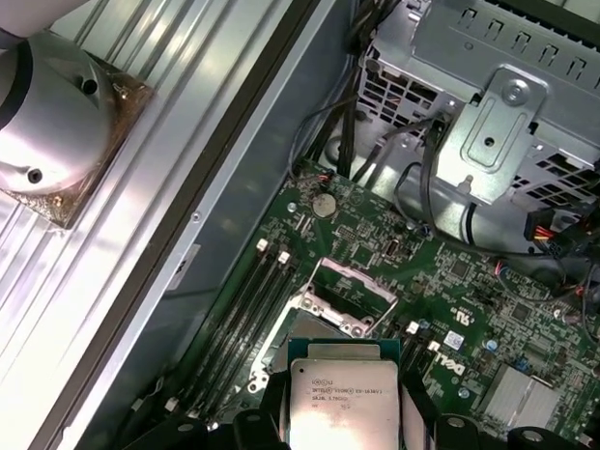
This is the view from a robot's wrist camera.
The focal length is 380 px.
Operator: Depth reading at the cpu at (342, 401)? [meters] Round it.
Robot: 0.14
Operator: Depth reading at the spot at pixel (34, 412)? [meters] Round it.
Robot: 0.35
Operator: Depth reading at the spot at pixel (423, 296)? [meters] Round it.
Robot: 0.31
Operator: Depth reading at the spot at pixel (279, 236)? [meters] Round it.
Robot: 0.33
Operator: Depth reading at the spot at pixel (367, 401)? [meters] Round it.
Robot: 0.14
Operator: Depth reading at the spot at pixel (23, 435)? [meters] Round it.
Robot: 0.35
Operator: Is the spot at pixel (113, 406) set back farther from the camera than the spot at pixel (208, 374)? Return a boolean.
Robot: False
